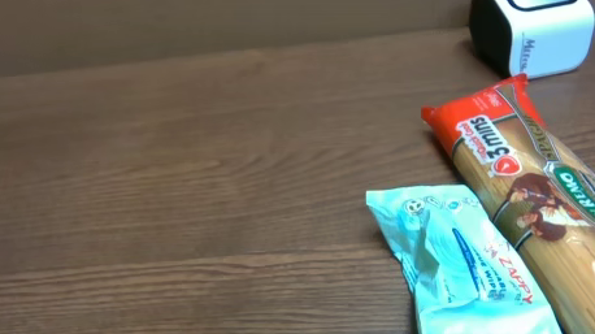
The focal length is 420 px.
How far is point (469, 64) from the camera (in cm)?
48.5
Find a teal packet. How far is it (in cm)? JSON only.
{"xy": [483, 309], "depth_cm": 23.4}
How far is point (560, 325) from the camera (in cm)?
23.6
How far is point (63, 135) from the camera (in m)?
0.465
